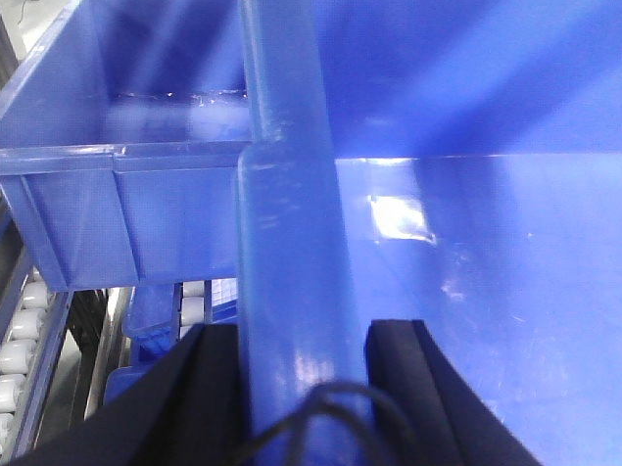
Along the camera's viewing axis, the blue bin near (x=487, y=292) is 295 mm out.
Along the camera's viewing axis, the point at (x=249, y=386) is 97 mm out.
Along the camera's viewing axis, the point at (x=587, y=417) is 265 mm out.
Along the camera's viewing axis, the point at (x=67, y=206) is 397 mm out.
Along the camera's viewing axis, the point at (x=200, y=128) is 671 mm out.
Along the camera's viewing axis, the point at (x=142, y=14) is 632 mm out.
